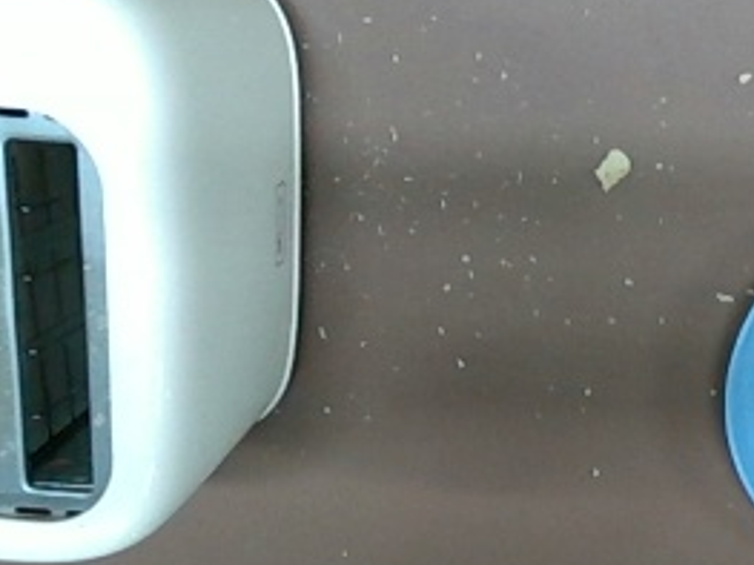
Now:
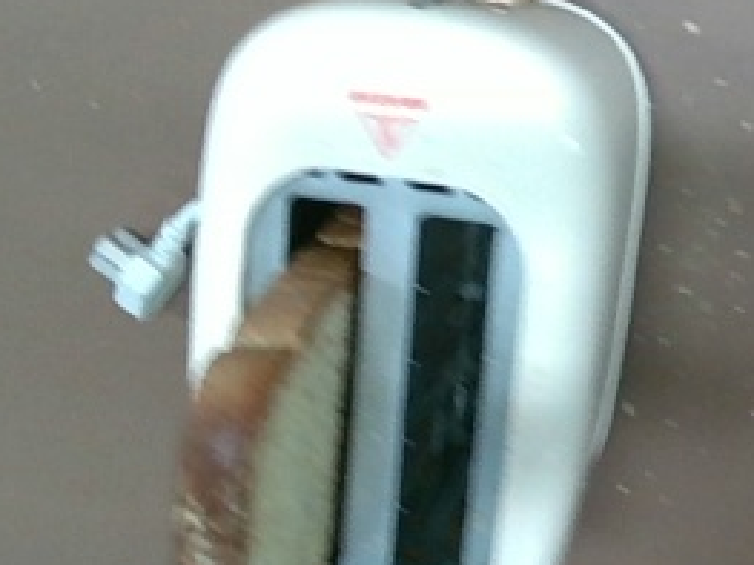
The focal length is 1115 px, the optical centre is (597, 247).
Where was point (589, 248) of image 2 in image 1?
[164, 157]
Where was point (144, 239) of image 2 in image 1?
out of view
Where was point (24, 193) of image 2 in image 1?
out of view
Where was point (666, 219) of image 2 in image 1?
[334, 152]
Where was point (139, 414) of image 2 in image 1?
out of view
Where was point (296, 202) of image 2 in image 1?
out of view
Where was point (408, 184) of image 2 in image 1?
out of view
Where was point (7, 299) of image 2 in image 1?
out of view
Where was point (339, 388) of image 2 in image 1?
out of view
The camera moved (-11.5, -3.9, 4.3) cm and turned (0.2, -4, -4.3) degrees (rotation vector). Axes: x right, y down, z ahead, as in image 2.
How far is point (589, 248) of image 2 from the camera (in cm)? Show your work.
In image 1: (164, 157)
Lens distortion: small
Corrected for the turn = (164, 157) rotated by (-0.2, 4, 4.3) degrees = (259, 134)
Parallax in x = 259 - 589 = -330 px
Pixels from centre = 259 - 597 = -338 px
Depth = (focal length * move right - pixels from centre * move ahead) / parallax = (1115 * (-11.5) - (-338) * 4.3) / (-330) = (-12822.5 - (-1453.4)) / (-330) = -11369.1 / (-330) = 34.5 cm
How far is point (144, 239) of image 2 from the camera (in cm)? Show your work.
In image 1: out of view, so can't triangulate
Depth ≈ 51.5 cm
